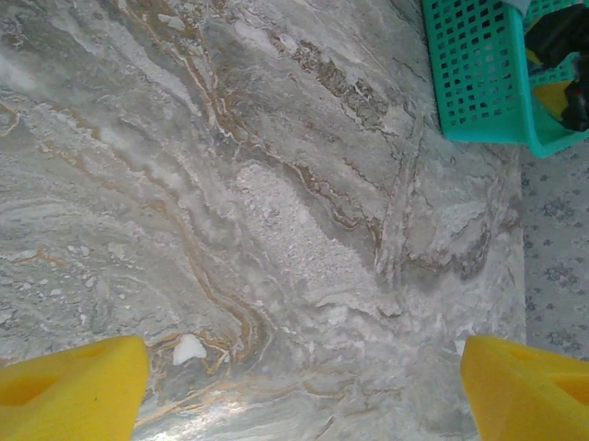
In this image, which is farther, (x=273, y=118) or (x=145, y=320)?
(x=273, y=118)

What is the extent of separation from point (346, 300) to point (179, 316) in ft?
0.493

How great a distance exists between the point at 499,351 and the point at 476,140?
36.4 cm

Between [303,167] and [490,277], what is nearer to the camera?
[303,167]

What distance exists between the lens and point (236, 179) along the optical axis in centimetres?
24.9

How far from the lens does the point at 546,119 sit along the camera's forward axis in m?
0.446

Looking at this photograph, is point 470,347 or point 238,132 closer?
point 470,347

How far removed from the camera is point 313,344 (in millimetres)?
291

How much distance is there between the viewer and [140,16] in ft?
0.685

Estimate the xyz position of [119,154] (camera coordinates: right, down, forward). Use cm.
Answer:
(-10.0, -3.7, 20.0)

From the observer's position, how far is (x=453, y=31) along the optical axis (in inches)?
14.77

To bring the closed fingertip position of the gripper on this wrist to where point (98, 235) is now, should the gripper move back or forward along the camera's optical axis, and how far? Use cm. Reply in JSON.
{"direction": "forward", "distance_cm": 10.0}

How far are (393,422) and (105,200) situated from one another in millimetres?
333

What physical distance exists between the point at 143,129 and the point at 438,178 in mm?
332

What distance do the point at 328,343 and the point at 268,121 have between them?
0.185 metres

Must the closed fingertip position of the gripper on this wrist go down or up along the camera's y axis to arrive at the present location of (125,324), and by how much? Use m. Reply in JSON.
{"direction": "down", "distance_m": 0.023}

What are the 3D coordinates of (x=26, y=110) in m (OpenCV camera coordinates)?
(-0.133, -0.054, 0.173)

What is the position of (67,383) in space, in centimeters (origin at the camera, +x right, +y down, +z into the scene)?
(-4.3, 3.0, 6.6)

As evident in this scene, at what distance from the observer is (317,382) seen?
0.292 metres

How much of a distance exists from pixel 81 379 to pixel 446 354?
43.8 cm

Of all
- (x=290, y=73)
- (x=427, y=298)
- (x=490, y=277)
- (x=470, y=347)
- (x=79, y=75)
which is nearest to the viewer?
(x=470, y=347)

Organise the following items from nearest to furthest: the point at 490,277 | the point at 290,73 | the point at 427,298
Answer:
the point at 290,73, the point at 427,298, the point at 490,277

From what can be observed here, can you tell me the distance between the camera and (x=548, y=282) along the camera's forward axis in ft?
2.077

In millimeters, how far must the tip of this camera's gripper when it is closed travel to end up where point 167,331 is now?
150

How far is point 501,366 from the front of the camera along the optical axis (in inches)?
2.99

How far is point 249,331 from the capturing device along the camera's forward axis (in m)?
0.253

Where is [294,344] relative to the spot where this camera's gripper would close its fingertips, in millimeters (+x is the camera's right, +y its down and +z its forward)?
(-4, 60, 186)
